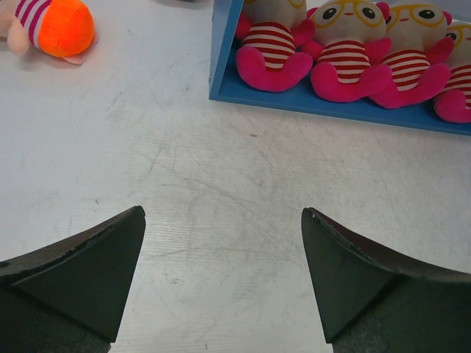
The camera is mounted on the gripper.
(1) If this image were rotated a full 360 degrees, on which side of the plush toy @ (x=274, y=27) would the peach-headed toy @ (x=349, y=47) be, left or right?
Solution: right
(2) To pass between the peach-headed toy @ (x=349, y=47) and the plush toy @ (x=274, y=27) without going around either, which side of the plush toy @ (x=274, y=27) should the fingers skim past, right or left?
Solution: right
